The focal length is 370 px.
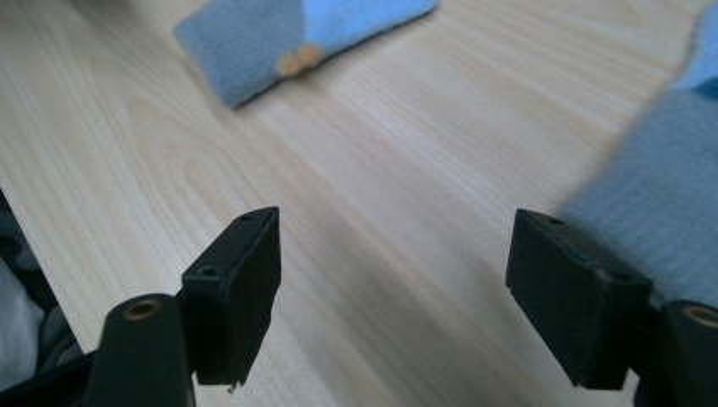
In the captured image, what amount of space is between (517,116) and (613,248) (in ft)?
0.195

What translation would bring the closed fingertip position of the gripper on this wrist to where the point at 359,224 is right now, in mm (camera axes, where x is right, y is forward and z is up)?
(-8, 21, -1)

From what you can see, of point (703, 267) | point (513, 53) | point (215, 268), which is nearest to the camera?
point (215, 268)

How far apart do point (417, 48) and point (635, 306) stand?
129 millimetres

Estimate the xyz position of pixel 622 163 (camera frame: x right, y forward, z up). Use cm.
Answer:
(8.2, 11.4, 1.2)

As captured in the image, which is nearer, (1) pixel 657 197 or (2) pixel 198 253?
(1) pixel 657 197

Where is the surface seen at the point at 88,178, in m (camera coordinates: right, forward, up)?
(-0.120, 0.162, 0.011)

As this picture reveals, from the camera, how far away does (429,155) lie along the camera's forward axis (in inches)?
5.45

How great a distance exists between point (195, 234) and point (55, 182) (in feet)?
0.262

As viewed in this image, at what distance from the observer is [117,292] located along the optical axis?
140mm

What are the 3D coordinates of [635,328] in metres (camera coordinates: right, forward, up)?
(0.048, 0.064, -0.022)

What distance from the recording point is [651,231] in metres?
0.100

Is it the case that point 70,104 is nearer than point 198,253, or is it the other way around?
point 198,253

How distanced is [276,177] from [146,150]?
0.065 m

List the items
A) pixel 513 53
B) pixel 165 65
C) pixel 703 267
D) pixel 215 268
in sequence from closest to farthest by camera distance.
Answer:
pixel 215 268
pixel 703 267
pixel 513 53
pixel 165 65

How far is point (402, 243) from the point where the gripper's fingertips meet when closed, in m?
0.018

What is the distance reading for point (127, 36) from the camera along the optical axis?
0.635 ft

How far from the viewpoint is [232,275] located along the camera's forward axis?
6.6 centimetres

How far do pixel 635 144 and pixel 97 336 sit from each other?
0.645 feet

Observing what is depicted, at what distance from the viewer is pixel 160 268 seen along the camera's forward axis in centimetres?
14.0

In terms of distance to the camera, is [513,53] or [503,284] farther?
[513,53]

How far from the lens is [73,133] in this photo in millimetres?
174

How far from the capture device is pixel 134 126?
6.67 inches

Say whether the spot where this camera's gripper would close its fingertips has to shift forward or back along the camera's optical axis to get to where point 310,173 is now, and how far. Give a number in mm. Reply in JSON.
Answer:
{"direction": "forward", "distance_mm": 32}

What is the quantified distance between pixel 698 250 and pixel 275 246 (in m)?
0.110

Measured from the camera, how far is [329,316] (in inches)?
4.85

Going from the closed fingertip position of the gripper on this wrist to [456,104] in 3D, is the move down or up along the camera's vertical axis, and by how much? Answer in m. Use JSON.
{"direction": "up", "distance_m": 0.045}
